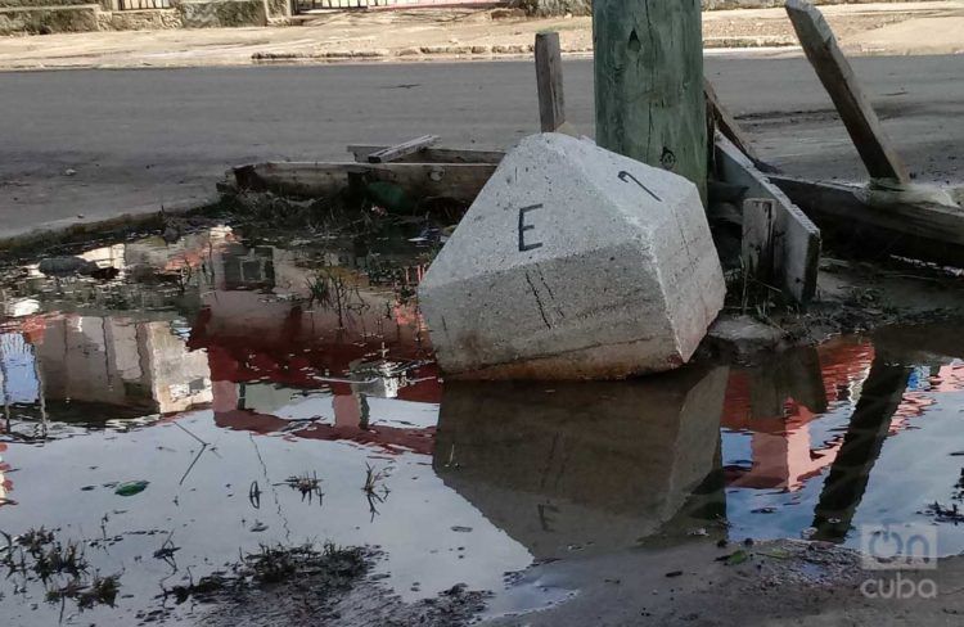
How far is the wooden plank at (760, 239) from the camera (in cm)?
526.2
